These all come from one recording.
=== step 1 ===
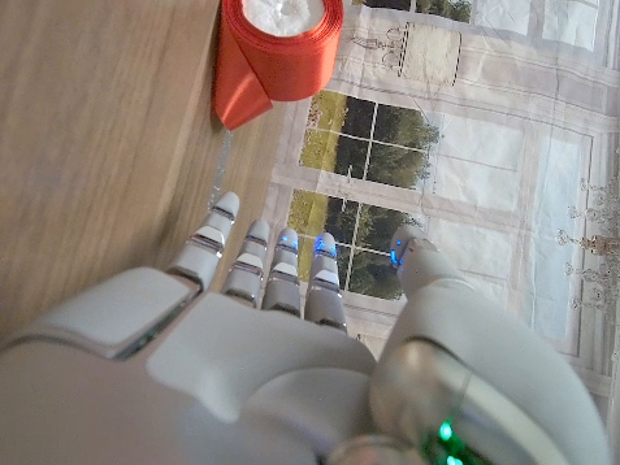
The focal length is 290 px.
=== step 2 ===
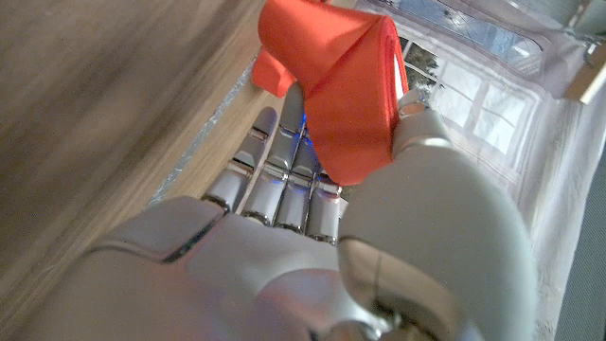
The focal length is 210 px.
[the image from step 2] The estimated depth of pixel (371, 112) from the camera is 92 mm.
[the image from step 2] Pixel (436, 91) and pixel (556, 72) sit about 426 mm from each other.
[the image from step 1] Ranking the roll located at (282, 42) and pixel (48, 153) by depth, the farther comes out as the roll located at (282, 42).
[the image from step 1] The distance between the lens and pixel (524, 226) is 541 mm.
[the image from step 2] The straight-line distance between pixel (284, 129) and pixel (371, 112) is 62 mm.
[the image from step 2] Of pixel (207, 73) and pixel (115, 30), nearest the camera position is pixel (115, 30).
